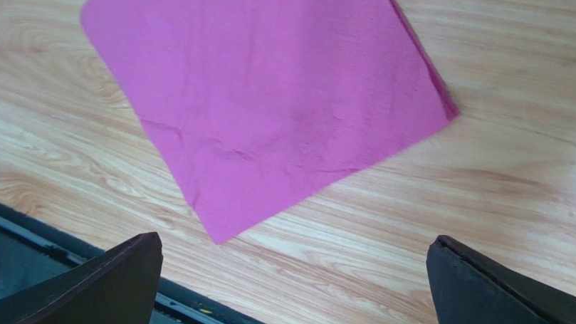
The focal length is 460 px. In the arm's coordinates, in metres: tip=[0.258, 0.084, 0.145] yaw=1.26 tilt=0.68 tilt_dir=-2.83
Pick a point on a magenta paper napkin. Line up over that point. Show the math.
Magenta paper napkin: at (246, 28)
Spot straight below the gripper: (393, 149)
Offset right in the picture: about -0.095 m
Offset up in the picture: about 0.066 m
Picture right, in the arm's axes = (cos(yaw), sin(yaw)) = (cos(1.26), sin(1.26)) = (0.306, 0.952)
Picture up, in the arm's axes = (-sin(yaw), cos(yaw)) = (-0.952, 0.306)
Move = offset right * picture right + offset up * picture up = -0.095 * (0.306, 0.952) + 0.066 * (-0.952, 0.306) = (-0.092, -0.070) m
New position = tip + move = (0.258, 0.084) + (-0.092, -0.070) = (0.166, 0.014) m
Distance to move = sqrt((-0.092)^2 + (-0.070)^2) = 0.116 m
Lined up already (within 0.02 m)? 0.116 >= 0.02, so no
